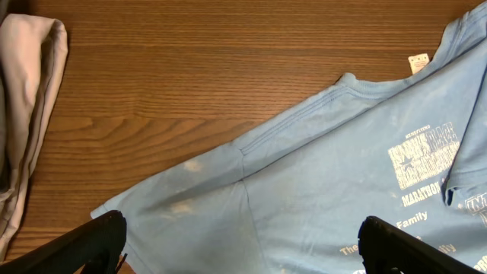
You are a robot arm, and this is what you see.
The collar tag lies roughly 33.2 centimetres from the fingertips.
